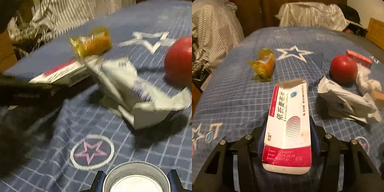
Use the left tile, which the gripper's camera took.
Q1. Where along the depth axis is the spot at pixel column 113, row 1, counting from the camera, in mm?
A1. 1616 millimetres

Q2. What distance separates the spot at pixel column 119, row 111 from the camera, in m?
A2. 0.202 metres

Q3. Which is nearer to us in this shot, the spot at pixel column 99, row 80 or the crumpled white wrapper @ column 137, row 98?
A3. the crumpled white wrapper @ column 137, row 98

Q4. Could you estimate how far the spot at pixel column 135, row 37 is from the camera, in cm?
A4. 44.5 centimetres

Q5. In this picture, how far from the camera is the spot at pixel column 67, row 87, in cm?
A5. 24.3 centimetres

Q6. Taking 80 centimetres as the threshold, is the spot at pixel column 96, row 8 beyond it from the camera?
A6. yes

